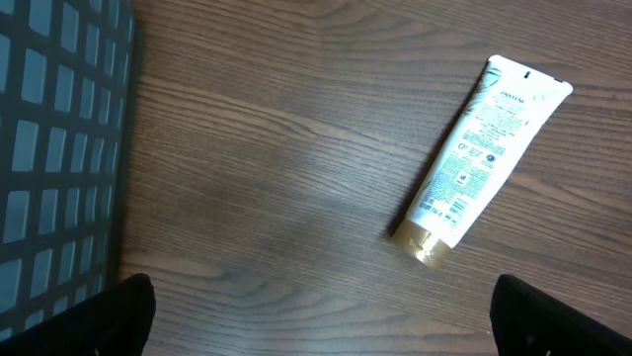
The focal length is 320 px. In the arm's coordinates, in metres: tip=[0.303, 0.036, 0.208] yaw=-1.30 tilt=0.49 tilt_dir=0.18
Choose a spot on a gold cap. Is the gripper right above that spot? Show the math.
Gold cap: at (422, 245)
Going straight down, the gripper lands at: (304, 221)
Offset right in the image ≈ 0.098 m
Offset up in the image ≈ -0.017 m
Image right, in the arm's axes = (cos(yaw), sin(yaw)) = (cos(-1.30), sin(-1.30)) = (0.267, -0.964)
Image up, in the arm's axes = (-sin(yaw), cos(yaw)) = (0.964, 0.267)
Move = offset right · image right + offset up · image up = 0.098 · (0.267, -0.964) + (-0.017) · (0.964, 0.267) = (0.010, -0.099) m
Goal = tip + move = (0.303, 0.036) + (0.010, -0.099) = (0.313, -0.063) m
Length of the move = √(0.010² + (-0.099)²) = 0.100 m
Lined up (within 0.02 m)? 0.100 ≥ 0.02, so no
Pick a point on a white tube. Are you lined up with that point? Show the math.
White tube: at (518, 95)
Going straight down, the gripper lands at: (304, 221)
Offset right in the image ≈ 0.193 m
Offset up in the image ≈ 0.117 m
Image right, in the arm's axes = (cos(yaw), sin(yaw)) = (cos(-1.30), sin(-1.30)) = (0.267, -0.964)
Image up, in the arm's axes = (-sin(yaw), cos(yaw)) = (0.964, 0.267)
Move = offset right · image right + offset up · image up = 0.193 · (0.267, -0.964) + 0.117 · (0.964, 0.267) = (0.164, -0.155) m
Goal = tip + move = (0.303, 0.036) + (0.164, -0.155) = (0.467, -0.119) m
Length of the move = √(0.164² + (-0.155)²) = 0.226 m
Lined up (within 0.02 m)? 0.226 ≥ 0.02, so no
